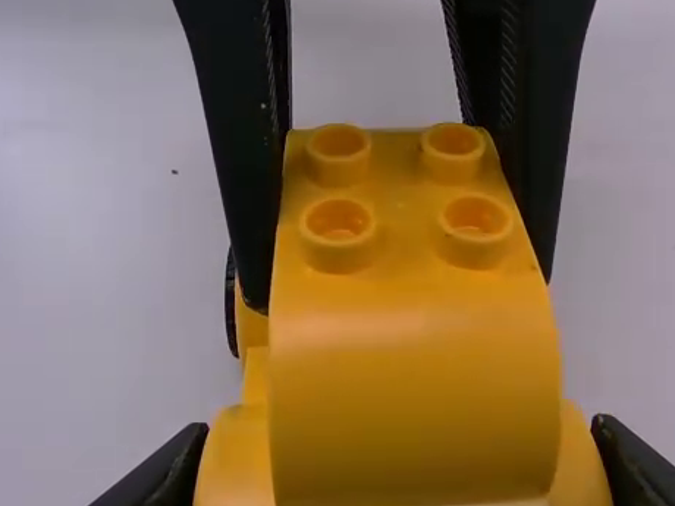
### What is the distance that the fingertips are from the yellow plastic brick at pixel <414, 336>? Use m. Number only.
0.038

